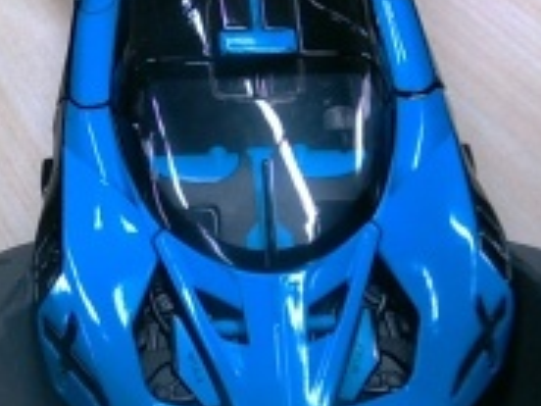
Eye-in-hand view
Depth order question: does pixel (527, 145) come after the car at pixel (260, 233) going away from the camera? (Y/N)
Y
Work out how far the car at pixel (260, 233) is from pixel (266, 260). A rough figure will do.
My estimate is 3 millimeters.
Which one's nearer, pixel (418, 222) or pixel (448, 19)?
Pixel (418, 222), by the look of it.
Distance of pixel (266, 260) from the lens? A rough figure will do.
Roughly 77 millimeters from the viewpoint.
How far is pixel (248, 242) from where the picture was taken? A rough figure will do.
Maybe 78 millimeters.
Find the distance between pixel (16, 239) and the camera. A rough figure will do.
Somewhere near 116 millimeters.
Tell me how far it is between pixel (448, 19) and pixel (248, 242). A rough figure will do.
Close to 103 millimeters.
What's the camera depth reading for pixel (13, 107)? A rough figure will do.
Close to 134 millimeters.
